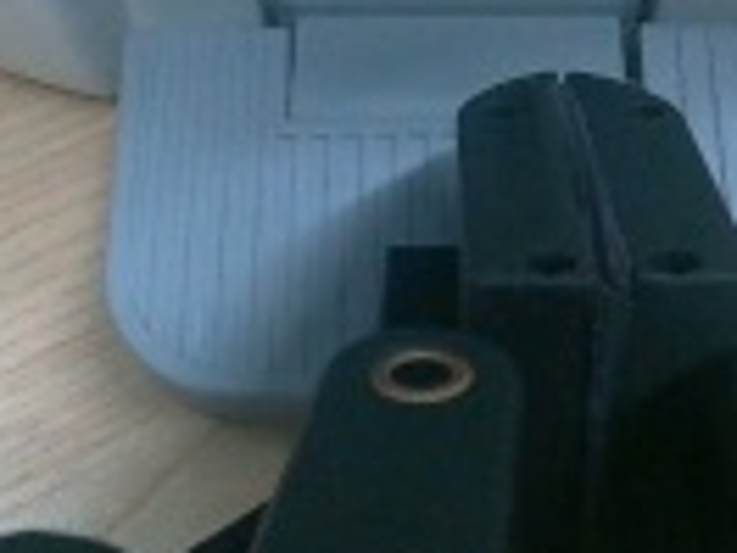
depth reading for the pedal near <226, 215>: 115 millimeters
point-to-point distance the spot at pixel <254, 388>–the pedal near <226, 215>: 19 millimeters
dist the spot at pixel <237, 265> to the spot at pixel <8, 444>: 30 millimeters
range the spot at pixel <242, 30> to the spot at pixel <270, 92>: 10 millimeters
